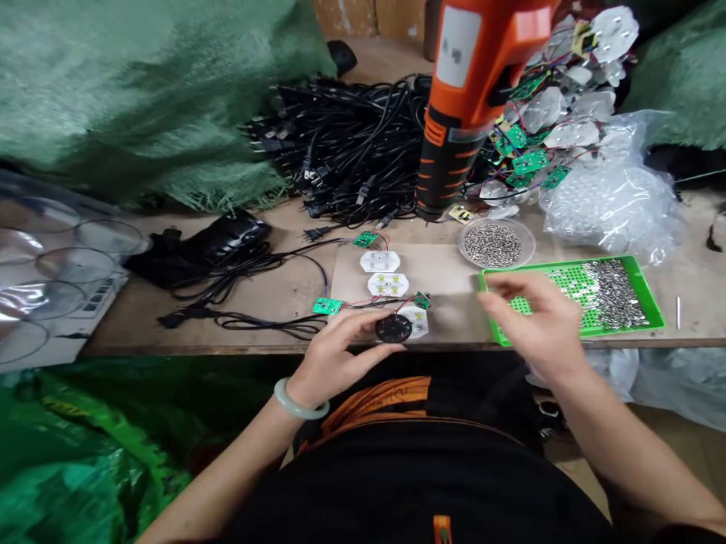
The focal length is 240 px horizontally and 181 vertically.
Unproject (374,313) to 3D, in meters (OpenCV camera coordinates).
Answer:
(0.015, 0.066, 0.288)

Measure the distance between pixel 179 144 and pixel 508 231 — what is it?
1.517 ft

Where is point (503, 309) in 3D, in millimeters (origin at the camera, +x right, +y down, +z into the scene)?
(126, 46, 195)

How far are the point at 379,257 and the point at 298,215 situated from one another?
7.62 inches

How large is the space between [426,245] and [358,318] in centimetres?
20.4

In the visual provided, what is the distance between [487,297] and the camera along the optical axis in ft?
0.652

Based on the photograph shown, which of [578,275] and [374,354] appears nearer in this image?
[374,354]

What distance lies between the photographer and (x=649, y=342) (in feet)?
0.909

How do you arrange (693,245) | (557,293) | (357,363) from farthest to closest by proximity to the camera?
(693,245) > (357,363) > (557,293)

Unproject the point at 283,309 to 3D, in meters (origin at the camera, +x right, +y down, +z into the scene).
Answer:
(-0.120, 0.080, 0.417)

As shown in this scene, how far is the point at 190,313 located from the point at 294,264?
0.177 metres

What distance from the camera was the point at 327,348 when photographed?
268mm

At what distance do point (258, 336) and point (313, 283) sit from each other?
0.438 ft

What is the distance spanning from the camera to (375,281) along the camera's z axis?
363mm

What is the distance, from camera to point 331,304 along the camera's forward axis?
1.279 ft

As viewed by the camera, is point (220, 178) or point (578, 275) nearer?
point (578, 275)

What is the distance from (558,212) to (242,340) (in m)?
0.546

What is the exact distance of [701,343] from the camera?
26.7 centimetres

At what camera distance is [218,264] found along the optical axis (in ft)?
1.382

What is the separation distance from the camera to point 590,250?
33.7 cm

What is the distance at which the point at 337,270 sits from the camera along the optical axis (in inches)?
16.30

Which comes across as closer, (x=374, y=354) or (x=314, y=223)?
(x=374, y=354)

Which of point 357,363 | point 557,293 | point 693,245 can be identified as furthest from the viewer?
point 693,245
